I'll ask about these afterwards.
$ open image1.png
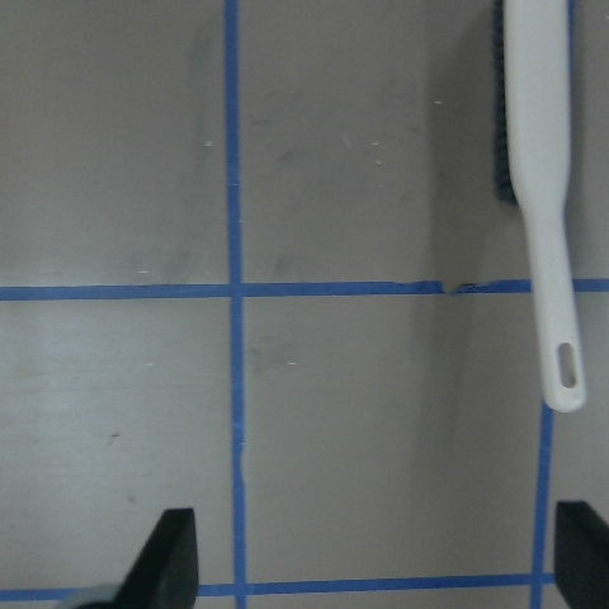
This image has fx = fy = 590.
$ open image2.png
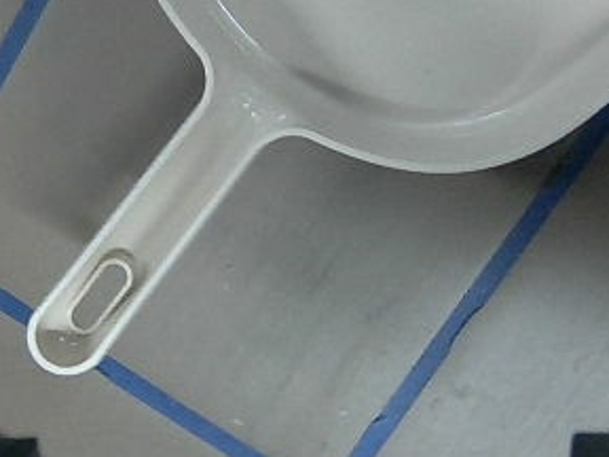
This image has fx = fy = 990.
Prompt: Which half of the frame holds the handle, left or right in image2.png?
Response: left

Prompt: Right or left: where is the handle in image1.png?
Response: right

